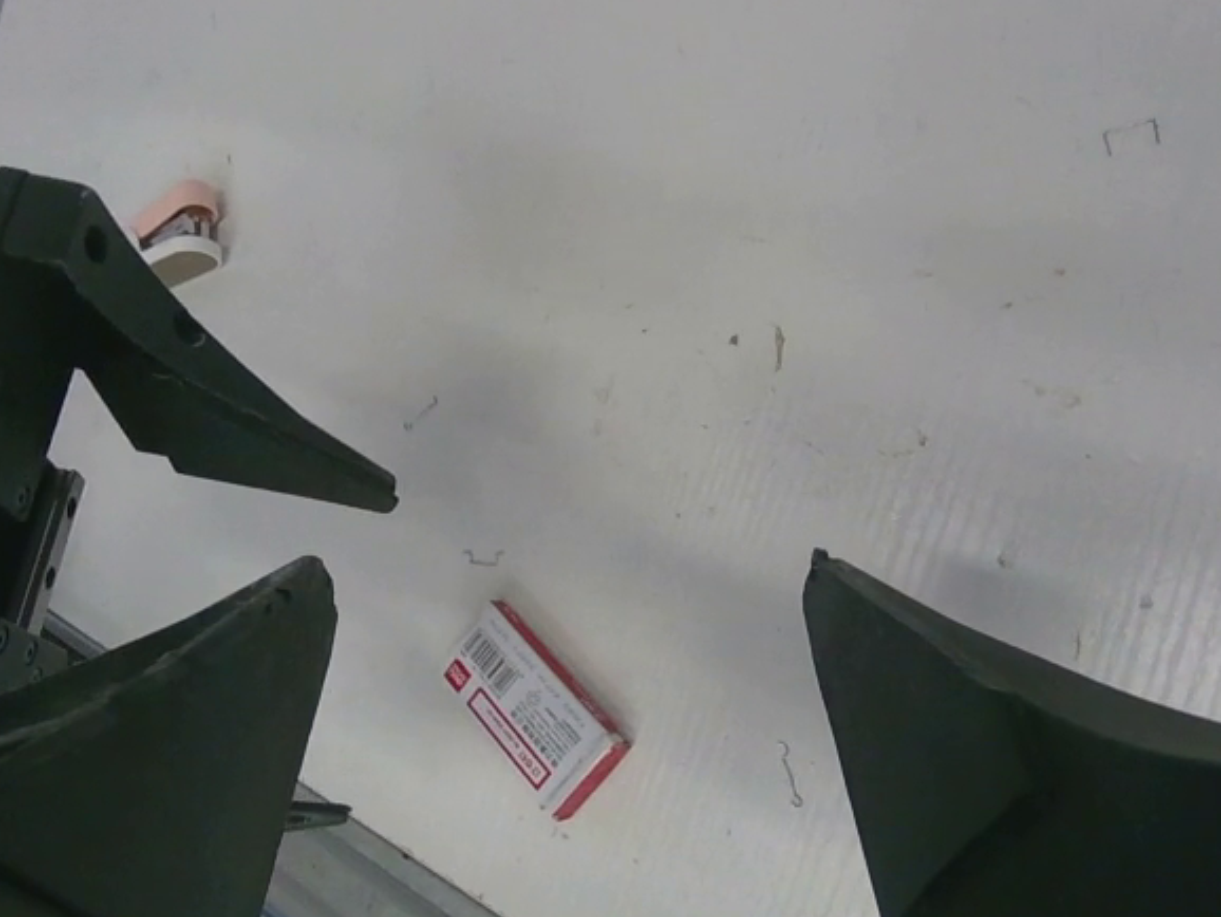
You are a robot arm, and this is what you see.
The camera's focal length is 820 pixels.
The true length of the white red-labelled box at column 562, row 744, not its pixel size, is 7.3 cm.
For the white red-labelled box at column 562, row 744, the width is 3.9 cm.
